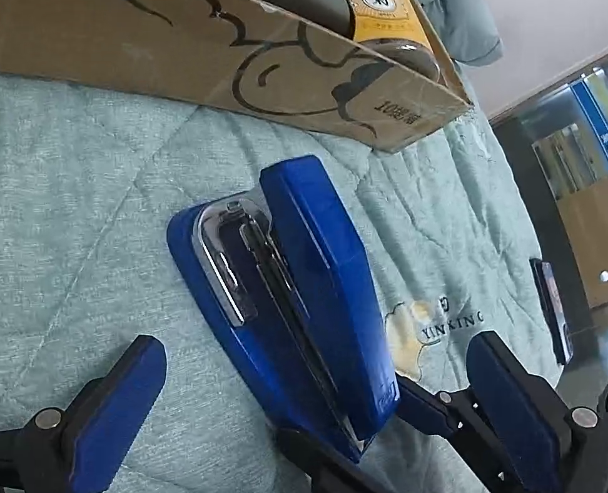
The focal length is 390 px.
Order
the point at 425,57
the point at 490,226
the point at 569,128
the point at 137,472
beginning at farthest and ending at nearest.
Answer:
the point at 569,128, the point at 490,226, the point at 425,57, the point at 137,472

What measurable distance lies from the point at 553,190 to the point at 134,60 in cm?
254.8

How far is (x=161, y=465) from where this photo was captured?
0.112m

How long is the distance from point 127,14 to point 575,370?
273.2 cm

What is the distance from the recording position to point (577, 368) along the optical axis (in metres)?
1.935

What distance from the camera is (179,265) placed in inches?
5.67

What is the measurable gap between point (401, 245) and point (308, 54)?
0.141m

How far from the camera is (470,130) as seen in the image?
0.493 meters

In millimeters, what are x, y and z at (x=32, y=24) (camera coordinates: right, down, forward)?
(-97, -76, 93)

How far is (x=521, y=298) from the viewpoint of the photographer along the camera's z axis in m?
0.400

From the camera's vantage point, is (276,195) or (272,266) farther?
(272,266)

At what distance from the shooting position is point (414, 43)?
0.190m

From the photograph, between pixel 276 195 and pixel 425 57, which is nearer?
pixel 276 195

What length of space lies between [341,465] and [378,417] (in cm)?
2.8

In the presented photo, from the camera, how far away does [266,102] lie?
7.38 inches

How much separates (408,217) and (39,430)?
0.255m

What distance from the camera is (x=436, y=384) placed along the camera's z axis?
224mm

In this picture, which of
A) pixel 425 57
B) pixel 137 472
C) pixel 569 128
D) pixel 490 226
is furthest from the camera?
pixel 569 128

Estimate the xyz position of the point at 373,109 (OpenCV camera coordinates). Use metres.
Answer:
(0.042, -0.083, 0.219)

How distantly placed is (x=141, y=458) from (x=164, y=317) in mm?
53

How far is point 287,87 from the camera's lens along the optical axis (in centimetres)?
18.0

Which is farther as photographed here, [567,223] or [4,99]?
[567,223]

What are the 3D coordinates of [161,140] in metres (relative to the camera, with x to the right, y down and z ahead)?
(-0.063, -0.046, 0.155)
